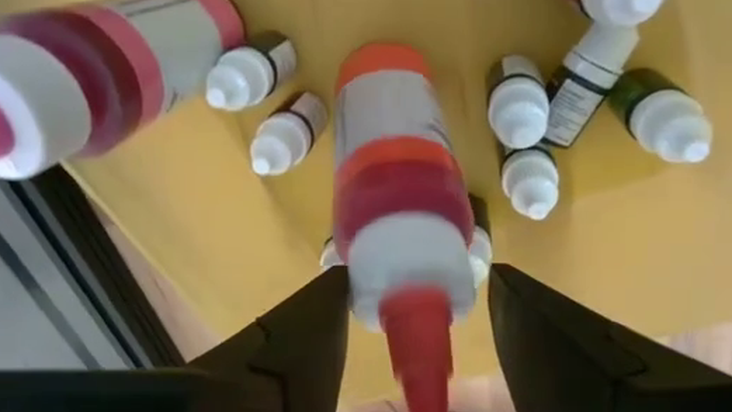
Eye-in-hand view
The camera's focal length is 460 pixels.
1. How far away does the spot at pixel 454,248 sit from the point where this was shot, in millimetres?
97
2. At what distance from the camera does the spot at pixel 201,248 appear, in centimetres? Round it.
22
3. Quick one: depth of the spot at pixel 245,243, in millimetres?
226
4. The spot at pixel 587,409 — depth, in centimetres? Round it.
6
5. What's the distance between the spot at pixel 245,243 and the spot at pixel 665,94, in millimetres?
182
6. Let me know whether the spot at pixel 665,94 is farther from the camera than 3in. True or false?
True.
